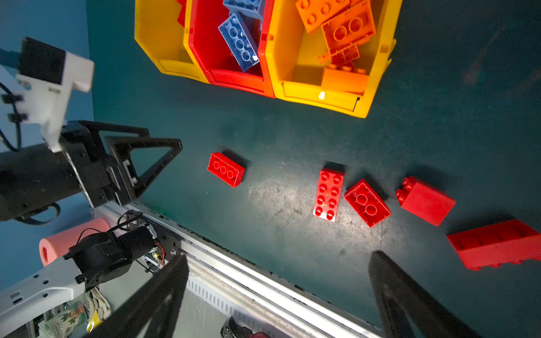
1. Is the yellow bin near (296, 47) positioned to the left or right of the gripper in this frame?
Going by the photo, right.
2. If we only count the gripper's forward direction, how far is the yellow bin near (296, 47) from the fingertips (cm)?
About 23 cm along the axis.
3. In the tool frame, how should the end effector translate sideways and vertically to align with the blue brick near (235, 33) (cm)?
It's 5 cm to the left and 11 cm up.
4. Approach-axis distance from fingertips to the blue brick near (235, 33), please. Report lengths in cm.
About 26 cm along the axis.
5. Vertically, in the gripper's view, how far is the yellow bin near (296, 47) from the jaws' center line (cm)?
Shift 10 cm up to line up.
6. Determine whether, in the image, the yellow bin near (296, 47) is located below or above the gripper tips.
In the image, the yellow bin near (296, 47) is above the gripper tips.
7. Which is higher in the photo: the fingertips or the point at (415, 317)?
In the photo, the fingertips appear higher than the point at (415, 317).
